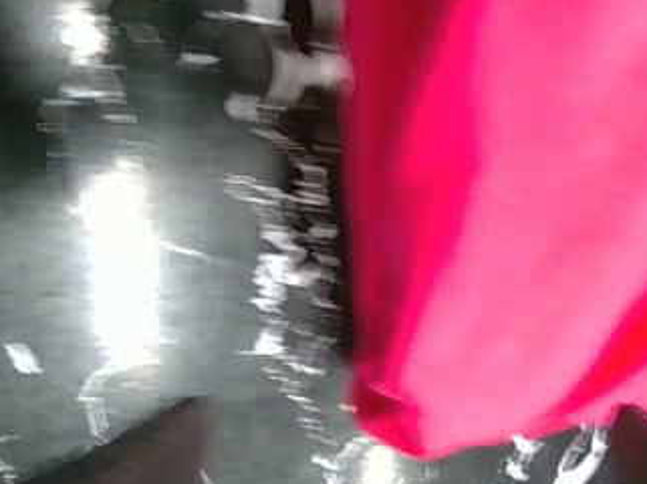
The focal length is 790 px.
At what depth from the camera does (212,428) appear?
0.243 meters

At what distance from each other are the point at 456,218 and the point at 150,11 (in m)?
0.086

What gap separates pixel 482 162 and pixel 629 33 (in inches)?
1.87

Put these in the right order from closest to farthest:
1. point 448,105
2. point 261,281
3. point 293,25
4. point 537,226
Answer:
point 448,105 → point 537,226 → point 293,25 → point 261,281

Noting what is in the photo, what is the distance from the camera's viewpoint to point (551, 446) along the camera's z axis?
31.4 cm

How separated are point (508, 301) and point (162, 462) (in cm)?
10.0

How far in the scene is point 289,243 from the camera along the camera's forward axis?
22.9 cm

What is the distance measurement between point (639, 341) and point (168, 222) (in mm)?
147

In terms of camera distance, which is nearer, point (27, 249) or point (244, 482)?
point (27, 249)

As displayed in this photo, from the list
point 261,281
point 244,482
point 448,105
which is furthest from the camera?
point 244,482

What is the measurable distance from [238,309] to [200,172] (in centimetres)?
4.3

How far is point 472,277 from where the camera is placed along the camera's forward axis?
7.16 inches

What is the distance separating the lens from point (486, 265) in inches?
7.18

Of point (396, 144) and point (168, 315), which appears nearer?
point (396, 144)

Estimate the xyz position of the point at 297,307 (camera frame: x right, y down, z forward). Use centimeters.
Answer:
(-0.7, 2.0, 23.8)

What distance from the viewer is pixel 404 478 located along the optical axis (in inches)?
11.26

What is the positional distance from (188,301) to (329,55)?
7.7cm

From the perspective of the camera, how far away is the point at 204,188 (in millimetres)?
213

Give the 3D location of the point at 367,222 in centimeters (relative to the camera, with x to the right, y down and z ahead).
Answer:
(1.2, -0.5, 20.2)

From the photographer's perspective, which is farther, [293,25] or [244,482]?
[244,482]

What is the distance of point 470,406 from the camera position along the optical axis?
0.209m

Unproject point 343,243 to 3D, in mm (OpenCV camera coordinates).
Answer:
(6, 1, 237)

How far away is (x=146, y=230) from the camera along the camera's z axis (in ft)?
0.694
